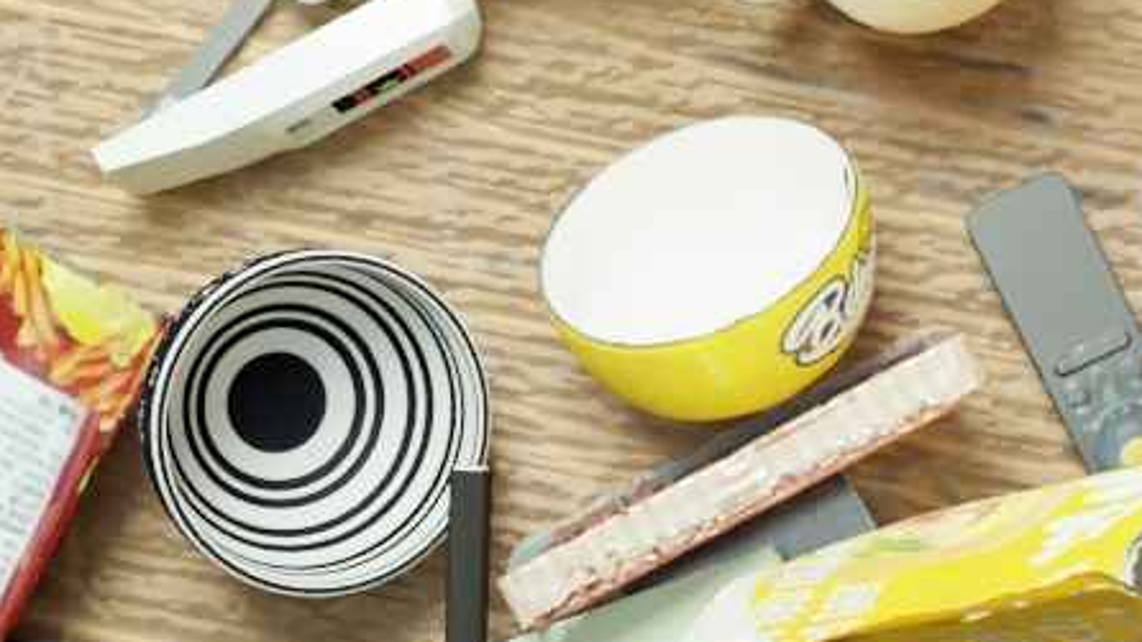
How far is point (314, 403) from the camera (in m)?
0.797
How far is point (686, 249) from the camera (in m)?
0.784
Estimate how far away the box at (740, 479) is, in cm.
82.3
